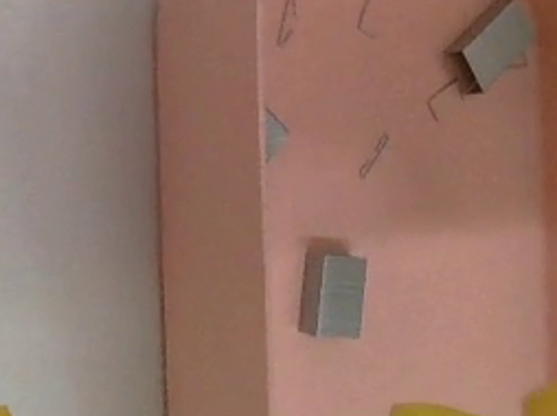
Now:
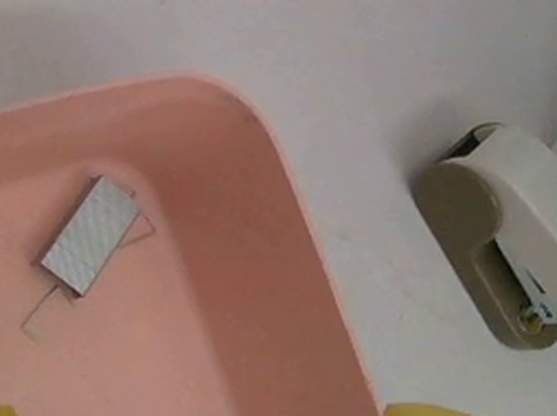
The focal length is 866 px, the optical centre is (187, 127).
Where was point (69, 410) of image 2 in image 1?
[441, 186]
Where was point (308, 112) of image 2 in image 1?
out of view
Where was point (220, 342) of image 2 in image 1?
[553, 177]
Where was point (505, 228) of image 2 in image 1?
out of view
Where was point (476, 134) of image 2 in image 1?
out of view
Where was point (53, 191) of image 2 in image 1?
out of view
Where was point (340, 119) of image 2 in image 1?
out of view
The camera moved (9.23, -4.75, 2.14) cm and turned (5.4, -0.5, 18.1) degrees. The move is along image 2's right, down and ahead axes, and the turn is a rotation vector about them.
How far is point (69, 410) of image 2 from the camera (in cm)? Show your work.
Match in image 1: (441, 186)
Lens distortion: small
With the camera's turn undone = (441, 186) rotated by (-5.4, 0.5, -18.1) degrees = (469, 183)
Parallax in x = 469 − 69 = 400 px
Pixels from centre = 469 − 187 = 282 px
Depth = (focal length × move right − pixels from centre × move ahead) ÷ parallax = (866 × 9.23 − 282 × 2.14) ÷ 400 = (7993.18 − 603.48) ÷ 400 = 7389.7 ÷ 400 = 18.5 cm
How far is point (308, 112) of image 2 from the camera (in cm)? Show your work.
Match in image 1: out of view, so can't triangulate
Depth ≈ 23.9 cm
